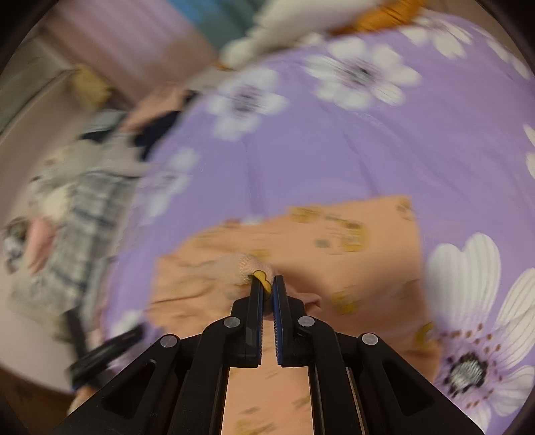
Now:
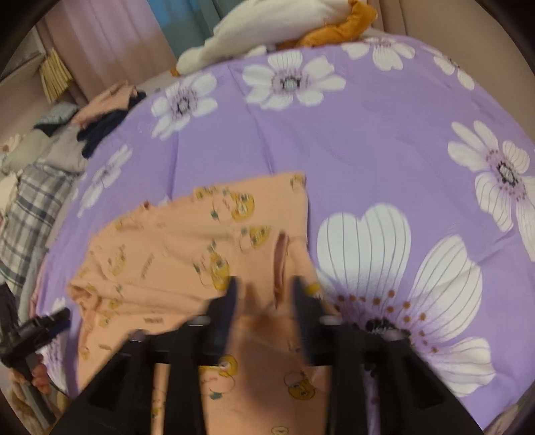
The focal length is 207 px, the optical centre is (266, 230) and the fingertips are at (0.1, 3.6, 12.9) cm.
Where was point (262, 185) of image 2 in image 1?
[370, 210]
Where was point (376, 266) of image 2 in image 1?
[472, 301]
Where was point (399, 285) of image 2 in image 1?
[487, 319]
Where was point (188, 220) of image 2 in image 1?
[295, 248]
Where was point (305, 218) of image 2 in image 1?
[422, 252]
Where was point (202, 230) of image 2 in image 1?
[311, 259]
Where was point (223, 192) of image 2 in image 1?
[329, 216]
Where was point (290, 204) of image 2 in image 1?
[405, 236]
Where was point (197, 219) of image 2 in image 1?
[304, 246]
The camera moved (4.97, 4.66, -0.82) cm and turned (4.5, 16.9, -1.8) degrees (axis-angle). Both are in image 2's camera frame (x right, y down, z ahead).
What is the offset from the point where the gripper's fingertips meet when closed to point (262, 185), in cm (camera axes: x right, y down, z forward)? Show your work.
Same point in image 1: (370, 210)
Lens distortion: small
Without the rotation = (370, 210) rotated by (-4.5, -16.9, 1.8) degrees = (302, 230)
Shift in y = 230 − 185 = 45 px
Pixels from centre = 230 − 230 = 0 px
Depth = (focal length × move down − pixels from centre × move ahead) / shift = (207 × 4.66 − 0 × (-0.82)) / 45 = (964.62 − 0) / 45 = 964.62 / 45 = 21.4 cm
Right of the camera = (x − centre x) × depth / focal length = (262 − 266) × 21.4 / 207 = -0.4 cm
Down from the camera = (y − centre y) × depth / focal length = (185 − 230) × 21.4 / 207 = -4.7 cm
From the fingertips = (right, down, depth) − fingertips = (-0.4, -4.7, 21.4) − (0.1, 3.6, 12.9) = (-0.5, -8.3, 8.5) cm
If I closed now, would that point be between the fingertips? no
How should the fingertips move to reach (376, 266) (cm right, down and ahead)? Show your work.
Same point in image 1: (472, 301)
Lens distortion: too large to triangulate
Estimated depth ≈ 15.2 cm
Right of the camera ≈ 9.1 cm
Down from the camera ≈ 3.0 cm
From the fingertips = (right, down, depth) − fingertips = (9.1, 3.0, 15.2) − (0.1, 3.6, 12.9) = (9.0, -0.6, 2.3) cm
If I closed now, would that point be between the fingertips? no
